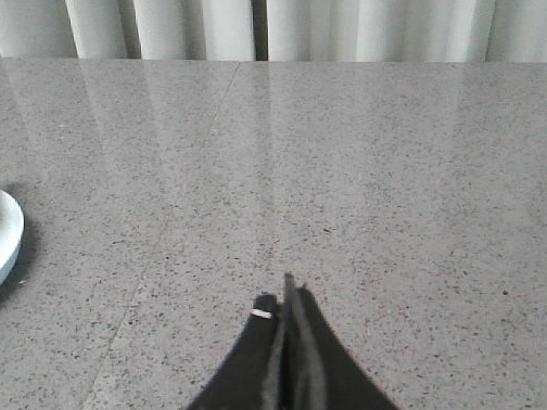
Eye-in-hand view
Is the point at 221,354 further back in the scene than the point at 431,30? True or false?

False

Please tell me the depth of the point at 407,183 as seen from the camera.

44.9 centimetres

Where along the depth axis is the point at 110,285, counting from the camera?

35.9 centimetres

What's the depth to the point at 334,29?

69.6 centimetres

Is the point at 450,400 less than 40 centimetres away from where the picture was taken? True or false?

True

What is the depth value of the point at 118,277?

36.5 centimetres

